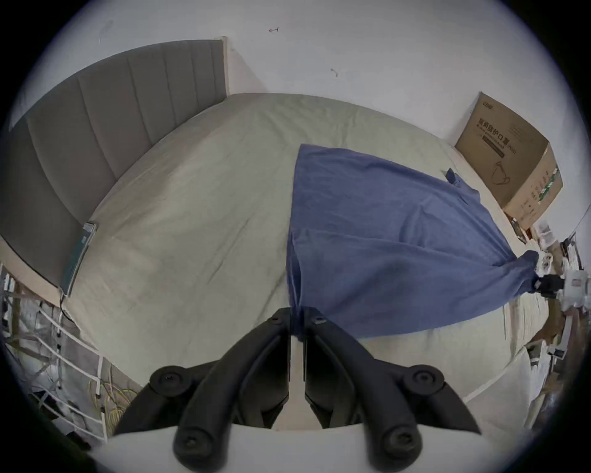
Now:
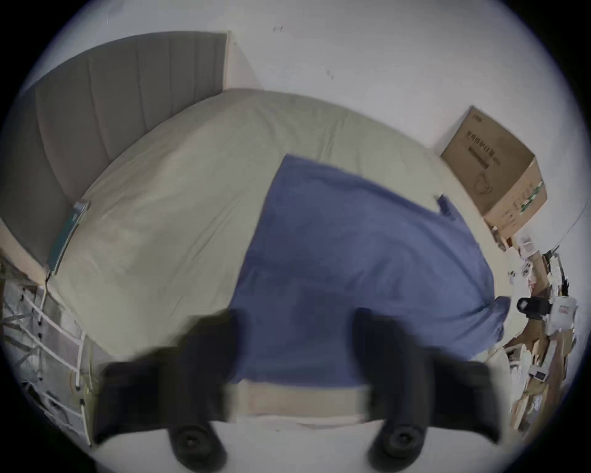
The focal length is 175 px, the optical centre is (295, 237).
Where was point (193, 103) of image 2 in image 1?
[197, 113]
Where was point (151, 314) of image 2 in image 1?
[170, 343]
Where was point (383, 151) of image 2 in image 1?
[398, 146]
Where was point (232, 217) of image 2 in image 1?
[249, 233]
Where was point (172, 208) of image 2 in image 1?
[183, 227]
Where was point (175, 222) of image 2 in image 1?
[188, 242]
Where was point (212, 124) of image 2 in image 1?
[219, 132]
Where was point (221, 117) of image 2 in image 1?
[228, 124]
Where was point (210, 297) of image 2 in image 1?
[232, 323]
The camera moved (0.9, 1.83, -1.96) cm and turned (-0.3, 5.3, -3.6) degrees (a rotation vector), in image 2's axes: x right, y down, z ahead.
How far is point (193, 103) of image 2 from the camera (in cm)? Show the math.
Same point in image 1: (197, 113)
Lens distortion: too large to triangulate
Estimated depth: about 51.7 cm
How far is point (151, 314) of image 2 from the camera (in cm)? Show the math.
Same point in image 1: (170, 343)
Lens distortion: too large to triangulate
Estimated depth: about 14.4 cm
